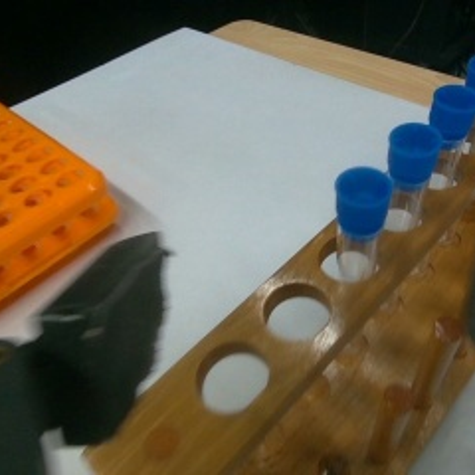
Input: How far into the scene is the test tube at 361,185, counting from the camera?
1) 26.0 centimetres 2) 6.2 centimetres 3) 12.7 centimetres
Output: 3)
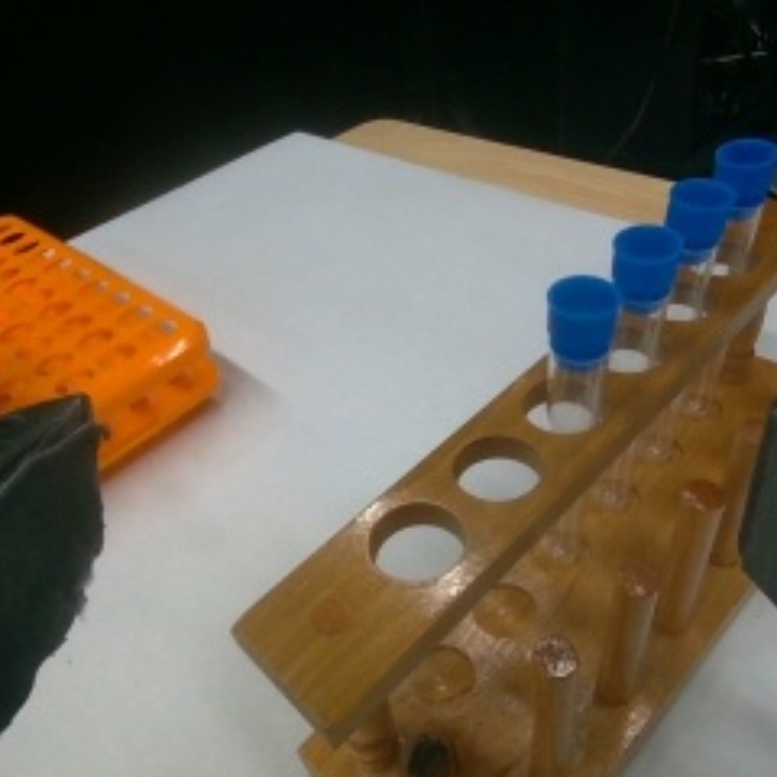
Input: How far into the scene is the wooden tube rack, counting from the camera?
1) 14.5 centimetres 2) 7.0 centimetres
Output: 1)
